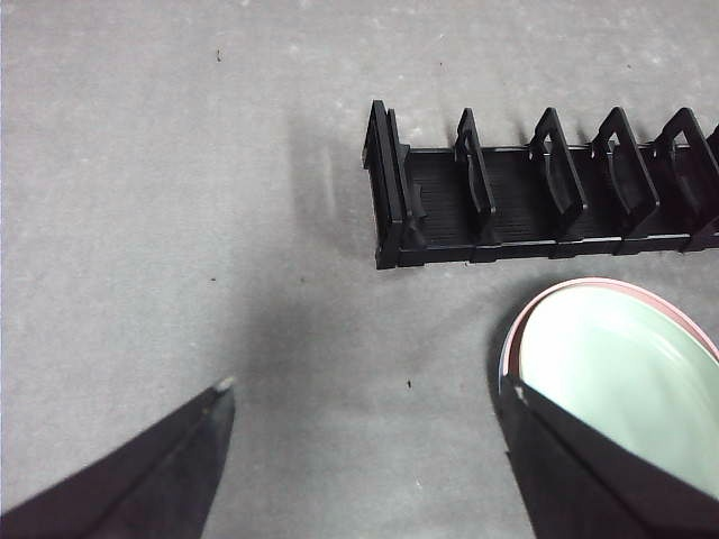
pixel column 192, row 192 farther than pixel column 127, row 387 by (millimetres)	75
pixel column 226, row 156 farther than pixel column 336, row 466 by (millimetres)	101
distance from camera to pixel column 219, row 276 (millimetres)	420
pixel column 688, row 401 observed depth (millimetres)	422
camera depth of pixel column 327, row 285 (millimetres)	428
true distance pixel column 192, row 192 to pixel column 336, row 466 (millimetres)	261
